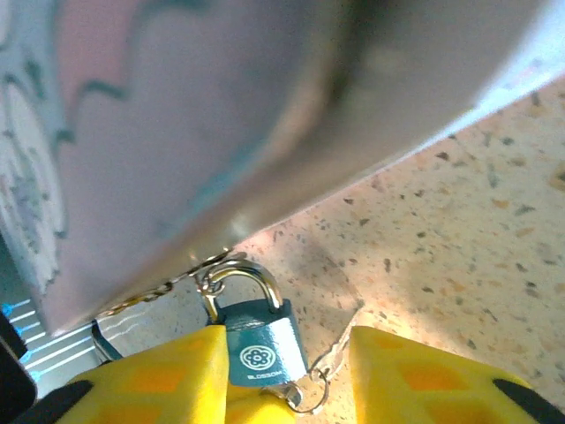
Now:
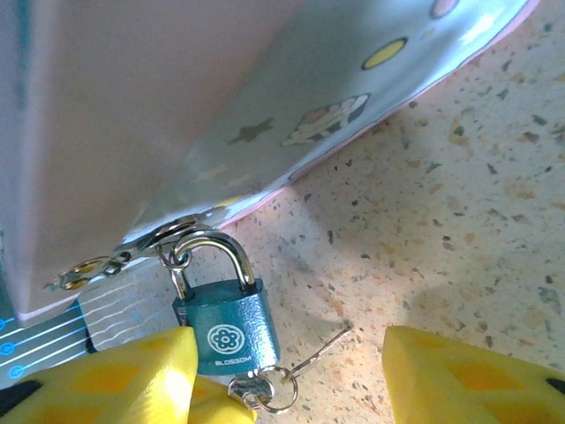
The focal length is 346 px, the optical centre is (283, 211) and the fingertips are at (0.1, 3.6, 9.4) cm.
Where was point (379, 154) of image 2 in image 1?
[457, 188]
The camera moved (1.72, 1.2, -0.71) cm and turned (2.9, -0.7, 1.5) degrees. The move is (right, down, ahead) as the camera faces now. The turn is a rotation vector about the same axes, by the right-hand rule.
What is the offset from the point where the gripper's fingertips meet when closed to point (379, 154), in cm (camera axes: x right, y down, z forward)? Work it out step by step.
Match in image 1: (457, 188)
Lens distortion: small
Corrected for the turn = (457, 188) rotated by (-2.9, 0.7, -1.5) degrees = (461, 201)
Disparity in x = 461 - 379 = 82 px
Pixels from centre = 461 - 283 = 178 px
Depth = (focal length * move right - pixels from centre * move ahead) / disparity = (346 * 1.72 - 178 * (-0.71)) / 82 = (595.12 - (-126.38)) / 82 = 721.5 / 82 = 8.8 cm
Right of the camera = (x - centre x) * depth / focal length = (379 - 283) * 8.8 / 346 = 2.4 cm
Down from the camera = (y - centre y) * depth / focal length = (154 - 211) * 8.8 / 346 = -1.4 cm
From the fingertips = (right, down, depth) - fingertips = (2.4, -1.4, 8.8) - (0.1, 3.6, 9.4) = (2.3, -5.0, -0.6) cm
If I closed now, would that point be between the fingertips? no
